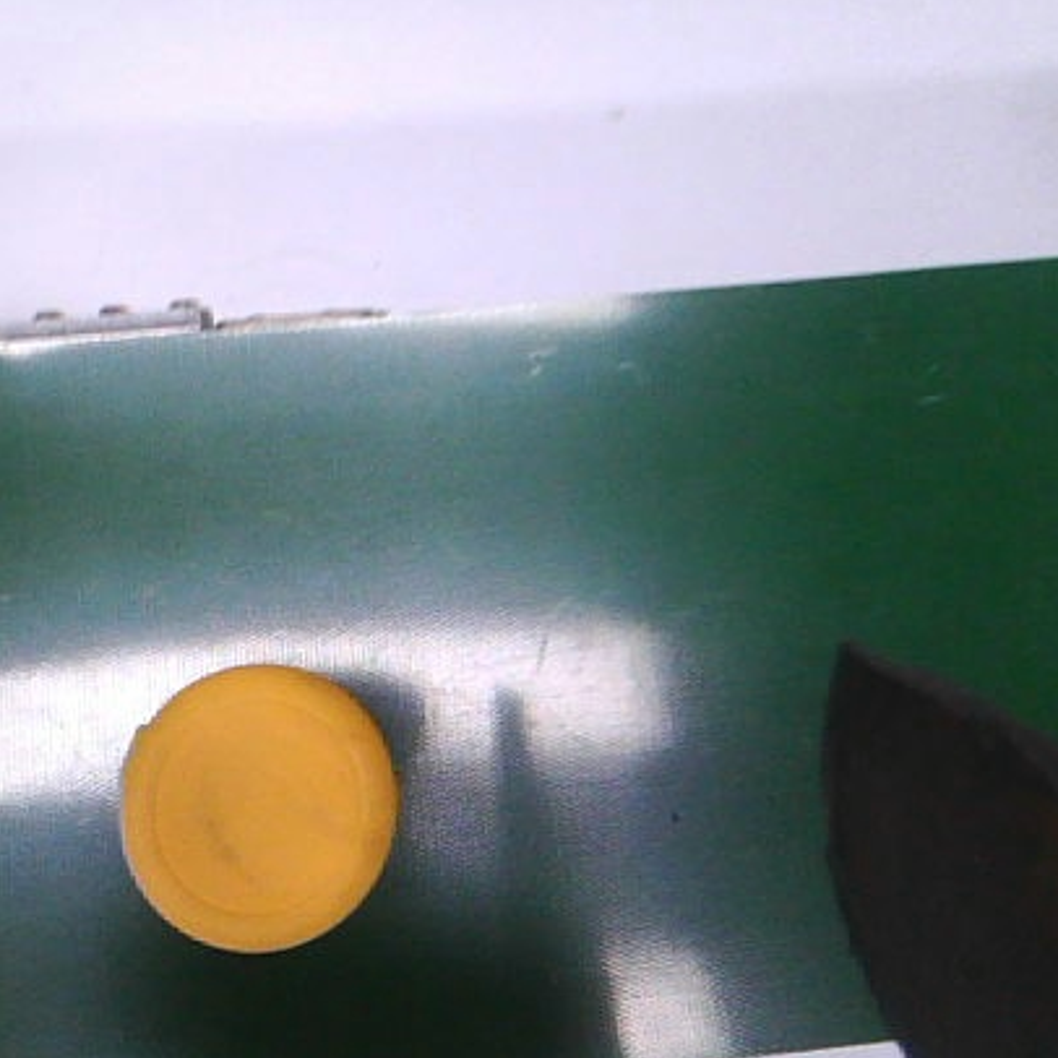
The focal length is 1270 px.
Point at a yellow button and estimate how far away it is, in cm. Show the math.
Pixel: (259, 803)
Endpoints: (260, 665), (260, 952)
Size in pixels = 952 − 665 = 287 px
True size ≈ 3.9 cm
Distance = focal length × true size ÷ size in pixels = 1270 × 3.9 ÷ 287 = 17.3 cm
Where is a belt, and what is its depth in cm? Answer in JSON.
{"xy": [707, 496], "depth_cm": 25.5}
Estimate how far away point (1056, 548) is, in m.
0.254
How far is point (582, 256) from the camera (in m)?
0.335
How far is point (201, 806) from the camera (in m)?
0.179
